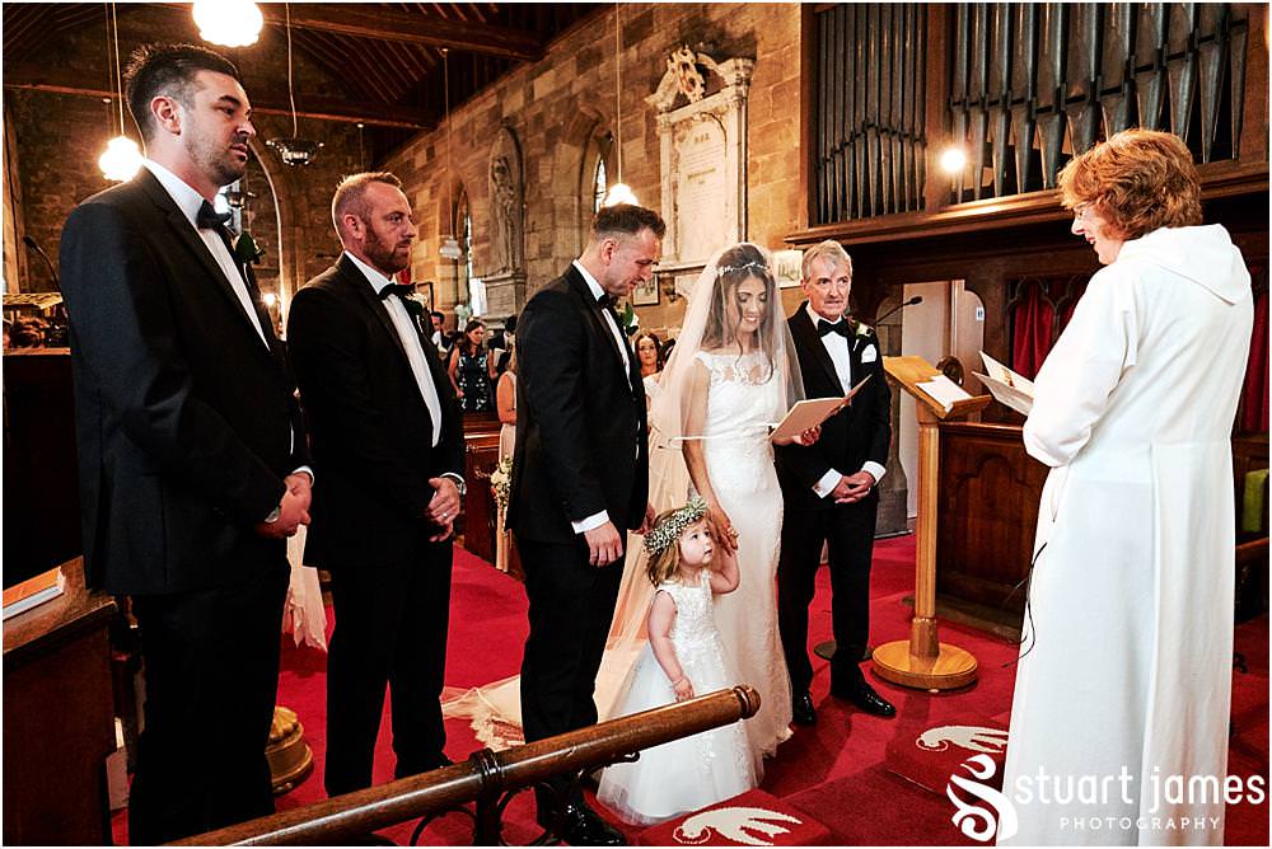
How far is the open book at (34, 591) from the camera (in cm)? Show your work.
Edges: (3, 607), (66, 578)
Real span ~ 12.2 cm
Span in pixels = sqrt((66 - 3)**2 + (607 - 578)**2) = 69 px
Focal length ~ 830 px
Depth = focal length * real span / span in pixels = 830 * 12.2 / 69 = 146.8 cm
